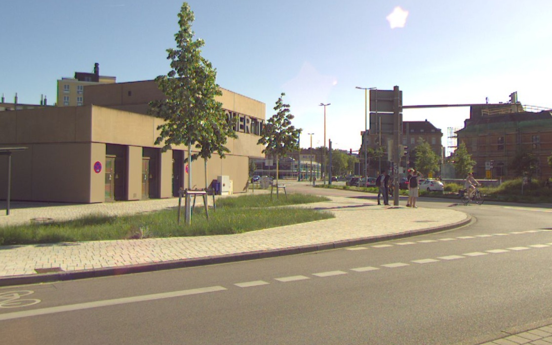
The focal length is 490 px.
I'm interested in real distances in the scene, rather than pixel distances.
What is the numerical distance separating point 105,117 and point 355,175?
143ft

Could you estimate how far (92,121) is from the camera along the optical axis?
22.8m

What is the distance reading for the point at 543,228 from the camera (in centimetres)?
1315

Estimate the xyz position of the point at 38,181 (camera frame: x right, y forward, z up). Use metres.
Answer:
(-11.94, 23.74, -0.44)

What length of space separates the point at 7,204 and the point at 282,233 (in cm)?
1478

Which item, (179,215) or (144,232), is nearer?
(144,232)

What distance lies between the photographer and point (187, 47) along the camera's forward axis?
1366 centimetres

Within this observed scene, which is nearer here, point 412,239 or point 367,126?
point 412,239

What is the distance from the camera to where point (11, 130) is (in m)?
24.4

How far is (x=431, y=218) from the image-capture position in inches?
599

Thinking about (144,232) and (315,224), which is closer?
(144,232)

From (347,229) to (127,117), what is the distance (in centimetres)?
1690

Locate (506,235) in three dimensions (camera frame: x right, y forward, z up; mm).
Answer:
(5209, 11457, -1372)

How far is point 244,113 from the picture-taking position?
39.3 m

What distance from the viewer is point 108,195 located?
2488 centimetres

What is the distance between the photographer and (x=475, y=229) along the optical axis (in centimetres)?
1315

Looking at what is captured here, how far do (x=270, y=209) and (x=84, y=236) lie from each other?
24.5 feet

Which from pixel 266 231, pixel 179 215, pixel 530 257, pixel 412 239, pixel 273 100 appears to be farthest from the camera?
pixel 273 100

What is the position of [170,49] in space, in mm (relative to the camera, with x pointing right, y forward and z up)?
(-3001, 13501, 3338)

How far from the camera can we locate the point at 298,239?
32.7 ft

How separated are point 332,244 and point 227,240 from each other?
214 cm

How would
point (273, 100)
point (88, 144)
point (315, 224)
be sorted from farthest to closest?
1. point (273, 100)
2. point (88, 144)
3. point (315, 224)

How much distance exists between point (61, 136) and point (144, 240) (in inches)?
612
